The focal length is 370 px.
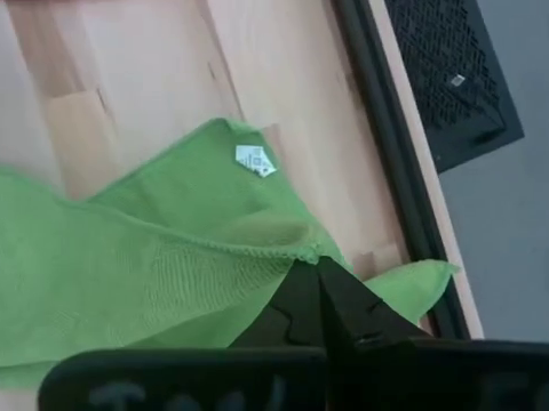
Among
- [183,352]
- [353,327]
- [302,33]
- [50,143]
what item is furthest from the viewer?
[302,33]

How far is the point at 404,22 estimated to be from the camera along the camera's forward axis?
611 millimetres

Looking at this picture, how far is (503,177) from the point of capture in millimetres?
1349

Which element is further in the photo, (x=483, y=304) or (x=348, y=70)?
(x=483, y=304)

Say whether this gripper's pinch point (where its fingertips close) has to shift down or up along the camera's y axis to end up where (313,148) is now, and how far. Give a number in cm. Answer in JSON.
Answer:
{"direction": "up", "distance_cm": 6.3}

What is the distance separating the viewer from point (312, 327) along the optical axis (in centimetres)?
6.9

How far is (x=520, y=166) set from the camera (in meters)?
1.368

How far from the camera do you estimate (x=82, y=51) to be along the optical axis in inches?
10.07

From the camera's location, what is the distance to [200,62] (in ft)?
0.895

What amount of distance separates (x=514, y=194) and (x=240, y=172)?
1406mm

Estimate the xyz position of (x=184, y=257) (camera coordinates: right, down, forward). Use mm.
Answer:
(-63, 37, 262)

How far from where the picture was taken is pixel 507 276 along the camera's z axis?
1329 millimetres

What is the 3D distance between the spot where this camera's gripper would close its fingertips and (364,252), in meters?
0.196

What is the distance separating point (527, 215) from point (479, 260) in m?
0.269

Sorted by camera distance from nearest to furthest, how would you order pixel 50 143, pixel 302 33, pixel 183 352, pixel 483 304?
pixel 183 352
pixel 50 143
pixel 302 33
pixel 483 304

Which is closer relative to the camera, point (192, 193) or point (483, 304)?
point (192, 193)

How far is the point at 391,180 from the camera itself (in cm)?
30.0

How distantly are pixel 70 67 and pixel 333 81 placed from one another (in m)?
0.192

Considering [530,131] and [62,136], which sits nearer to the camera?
[62,136]

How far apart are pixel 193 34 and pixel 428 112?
0.463 metres

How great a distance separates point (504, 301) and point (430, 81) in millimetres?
1060

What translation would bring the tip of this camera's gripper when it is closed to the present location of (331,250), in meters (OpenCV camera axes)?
(0.033, 0.015, 0.174)

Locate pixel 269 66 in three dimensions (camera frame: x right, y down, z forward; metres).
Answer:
(-0.004, -0.106, 0.284)

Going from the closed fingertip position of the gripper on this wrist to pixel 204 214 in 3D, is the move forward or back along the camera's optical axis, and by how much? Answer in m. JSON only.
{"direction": "forward", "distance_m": 0.159}

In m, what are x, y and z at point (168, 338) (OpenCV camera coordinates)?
(-0.074, 0.093, 0.257)

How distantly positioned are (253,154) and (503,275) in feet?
4.509

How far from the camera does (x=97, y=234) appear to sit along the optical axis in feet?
0.842
